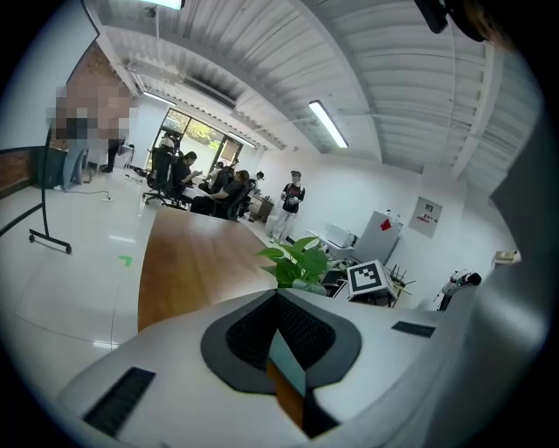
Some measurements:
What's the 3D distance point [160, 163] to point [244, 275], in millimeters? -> 2696 mm.
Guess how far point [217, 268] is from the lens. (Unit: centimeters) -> 42.8 cm.
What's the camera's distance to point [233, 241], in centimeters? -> 67.2 cm.
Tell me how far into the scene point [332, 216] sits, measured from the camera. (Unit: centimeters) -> 322.9 cm.
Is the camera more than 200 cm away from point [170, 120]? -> Yep.
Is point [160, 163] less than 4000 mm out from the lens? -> Yep.
